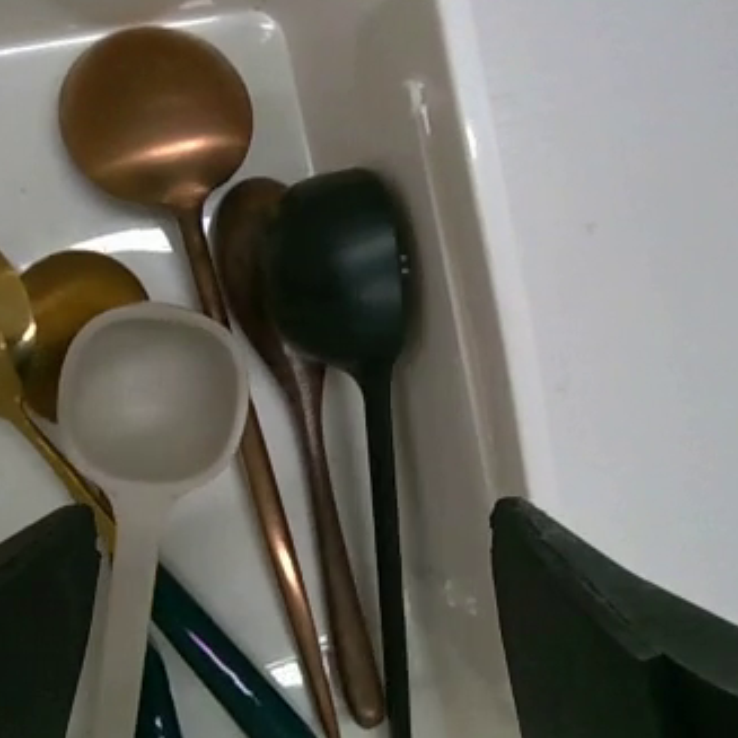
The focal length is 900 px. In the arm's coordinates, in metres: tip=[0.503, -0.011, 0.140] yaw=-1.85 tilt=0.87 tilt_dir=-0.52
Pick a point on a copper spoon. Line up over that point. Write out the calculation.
Copper spoon: at (247, 208)
Spot straight below the gripper: (207, 460)
Gap right in the image ≈ 0.009 m
Gap up in the image ≈ 0.067 m
Image right, in the arm's axes = (cos(yaw), sin(yaw)) = (cos(-1.85), sin(-1.85)) = (-0.276, -0.961)
Image up, in the arm's axes = (-sin(yaw), cos(yaw)) = (0.961, -0.276)
Move = gap right * image right + gap up * image up = 0.009 * (-0.276, -0.961) + 0.067 * (0.961, -0.276) = (0.062, -0.027) m
New position = tip + move = (0.503, -0.011) + (0.062, -0.027) = (0.565, -0.038) m
Length of the move = sqrt(0.062^2 + (-0.027)^2) = 0.068 m
Lined up already (within 0.02 m)? 0.068 >= 0.02, so no
